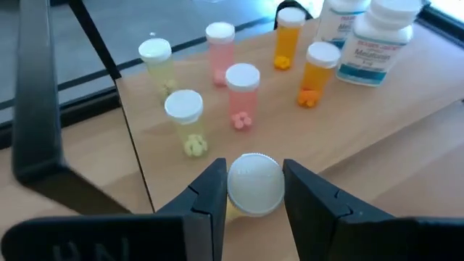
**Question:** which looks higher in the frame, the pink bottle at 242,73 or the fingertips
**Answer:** The pink bottle at 242,73.

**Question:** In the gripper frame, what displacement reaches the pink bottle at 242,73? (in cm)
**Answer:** Left: 0.4 centimetres; up: 3.6 centimetres; forward: 9.1 centimetres.

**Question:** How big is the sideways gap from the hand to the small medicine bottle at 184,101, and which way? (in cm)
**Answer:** Left: 4.5 centimetres.

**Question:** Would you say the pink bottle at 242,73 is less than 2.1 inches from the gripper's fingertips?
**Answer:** No.

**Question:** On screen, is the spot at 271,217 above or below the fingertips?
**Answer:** Below.

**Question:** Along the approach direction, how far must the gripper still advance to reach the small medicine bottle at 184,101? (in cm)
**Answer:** 6.5 centimetres.

